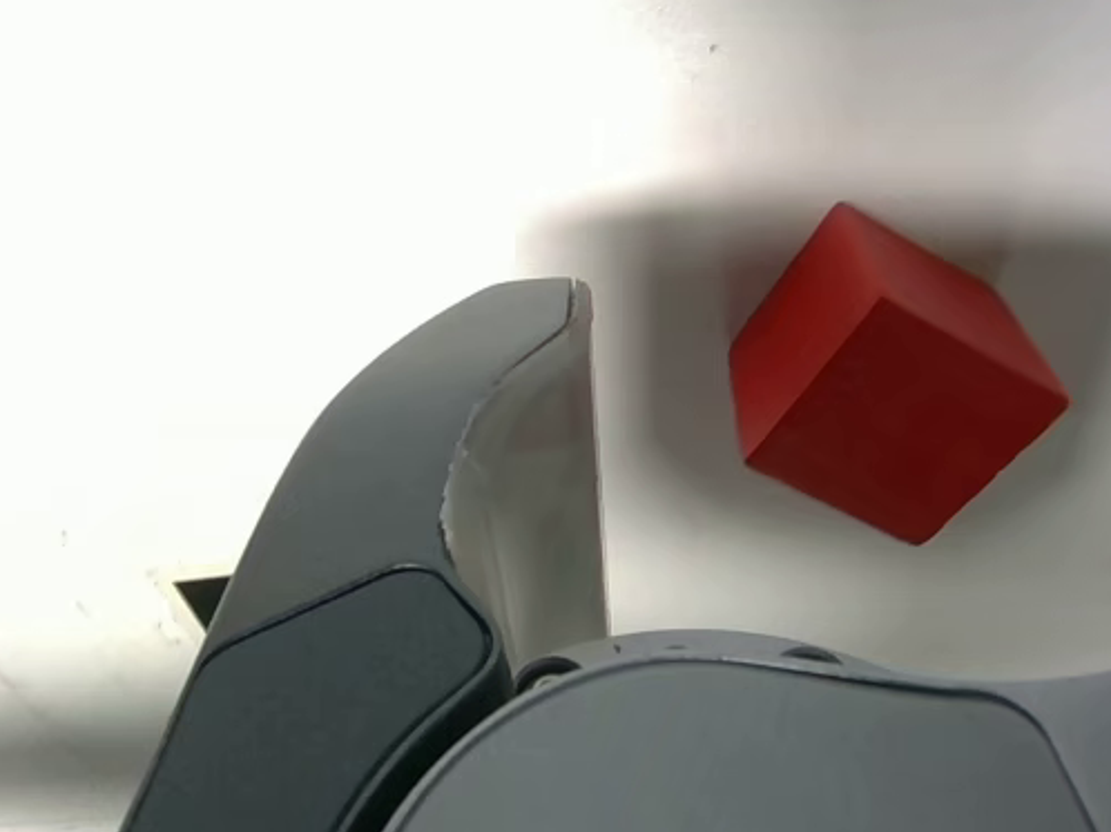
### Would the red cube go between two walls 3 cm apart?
No.

